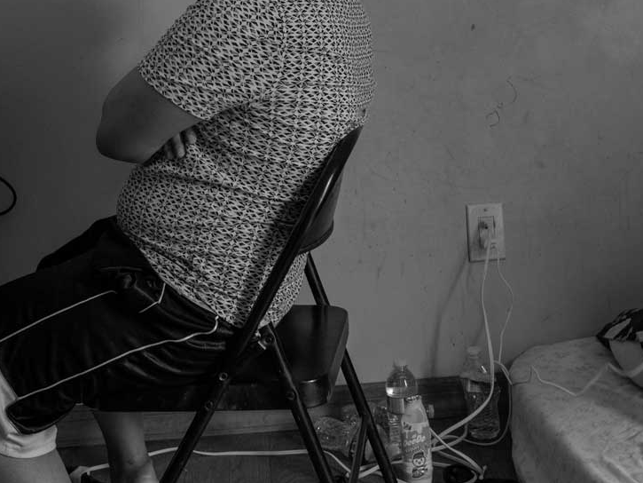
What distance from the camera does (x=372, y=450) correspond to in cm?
232

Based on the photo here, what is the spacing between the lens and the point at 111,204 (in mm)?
2448

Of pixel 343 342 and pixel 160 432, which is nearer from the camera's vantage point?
pixel 343 342

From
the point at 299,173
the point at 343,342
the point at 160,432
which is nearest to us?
the point at 299,173

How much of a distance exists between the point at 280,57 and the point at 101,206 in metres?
0.96

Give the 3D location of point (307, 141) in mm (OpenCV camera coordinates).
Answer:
(-22, -151, 1667)

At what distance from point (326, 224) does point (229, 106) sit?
0.27m

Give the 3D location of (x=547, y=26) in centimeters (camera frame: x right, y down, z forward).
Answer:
(50, -48, 245)

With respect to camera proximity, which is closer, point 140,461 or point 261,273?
point 261,273

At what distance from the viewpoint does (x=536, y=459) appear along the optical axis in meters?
2.22

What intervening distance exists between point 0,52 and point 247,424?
0.98 m

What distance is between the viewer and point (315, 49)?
5.36 ft

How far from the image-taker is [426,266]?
2543 millimetres

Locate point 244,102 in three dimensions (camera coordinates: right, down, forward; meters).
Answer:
(-0.11, -0.21, 1.63)

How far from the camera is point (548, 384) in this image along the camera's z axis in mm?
2345

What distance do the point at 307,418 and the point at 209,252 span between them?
317 mm

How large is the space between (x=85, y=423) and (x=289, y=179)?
3.42 ft

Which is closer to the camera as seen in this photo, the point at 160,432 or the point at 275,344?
the point at 275,344

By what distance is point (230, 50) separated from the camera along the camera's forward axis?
159cm

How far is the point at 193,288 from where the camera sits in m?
1.73

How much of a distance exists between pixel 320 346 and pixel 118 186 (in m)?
0.74

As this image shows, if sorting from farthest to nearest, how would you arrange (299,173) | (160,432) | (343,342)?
(160,432) > (343,342) > (299,173)

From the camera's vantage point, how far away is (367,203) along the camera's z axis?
2.49m
